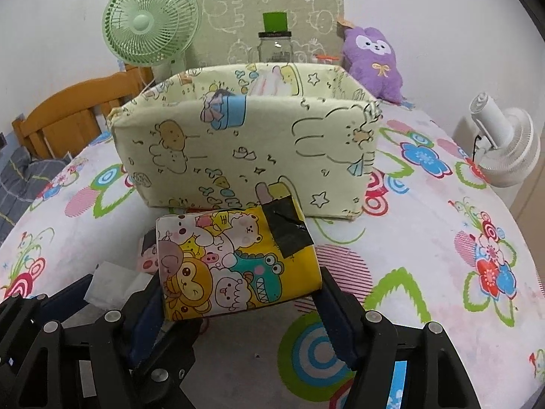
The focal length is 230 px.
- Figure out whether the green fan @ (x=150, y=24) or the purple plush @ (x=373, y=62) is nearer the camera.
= green fan
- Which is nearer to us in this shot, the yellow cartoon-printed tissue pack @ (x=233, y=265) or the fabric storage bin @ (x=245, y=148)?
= yellow cartoon-printed tissue pack
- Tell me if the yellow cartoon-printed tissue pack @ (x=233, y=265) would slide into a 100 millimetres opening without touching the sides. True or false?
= True.
